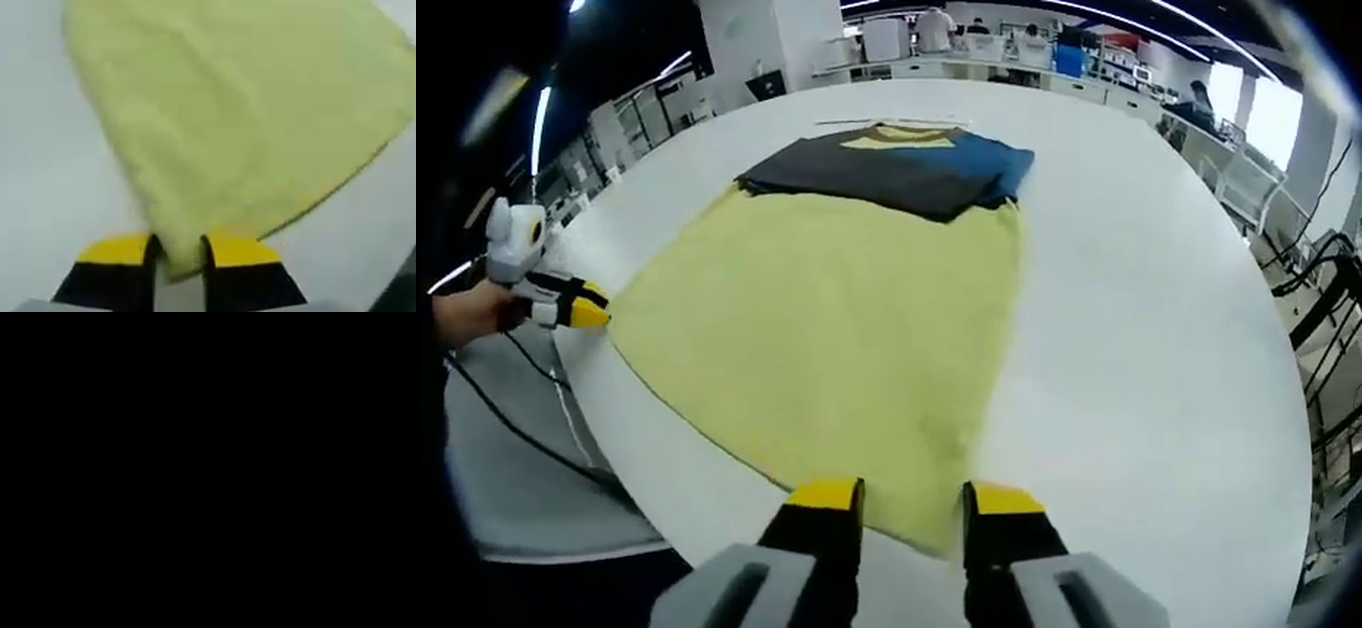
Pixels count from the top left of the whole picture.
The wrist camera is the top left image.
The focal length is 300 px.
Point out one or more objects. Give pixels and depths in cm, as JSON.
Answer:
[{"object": "garment", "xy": [242, 80], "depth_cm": 18.4}]

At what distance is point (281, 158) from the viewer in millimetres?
163

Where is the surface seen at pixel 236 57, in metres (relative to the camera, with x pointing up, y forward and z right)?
(0.065, 0.194, 0.020)

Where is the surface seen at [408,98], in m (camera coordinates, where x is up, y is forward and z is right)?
(0.045, 0.230, 0.185)

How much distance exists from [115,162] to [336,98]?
15.4 cm

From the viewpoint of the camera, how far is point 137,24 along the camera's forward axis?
18.5cm

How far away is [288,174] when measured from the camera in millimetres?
158

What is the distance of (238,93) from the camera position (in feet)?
0.58

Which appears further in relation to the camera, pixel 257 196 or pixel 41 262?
pixel 257 196

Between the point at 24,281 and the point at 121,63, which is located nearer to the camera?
the point at 24,281

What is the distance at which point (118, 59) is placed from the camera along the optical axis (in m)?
0.17

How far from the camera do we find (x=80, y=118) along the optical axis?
0.474 ft

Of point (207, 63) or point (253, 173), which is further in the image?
point (207, 63)

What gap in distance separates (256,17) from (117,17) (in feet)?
0.36

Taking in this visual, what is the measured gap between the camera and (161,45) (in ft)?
0.59

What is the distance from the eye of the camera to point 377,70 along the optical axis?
0.773 ft

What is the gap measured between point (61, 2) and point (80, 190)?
14.9cm

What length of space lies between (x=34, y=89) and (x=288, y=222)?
6.04 inches
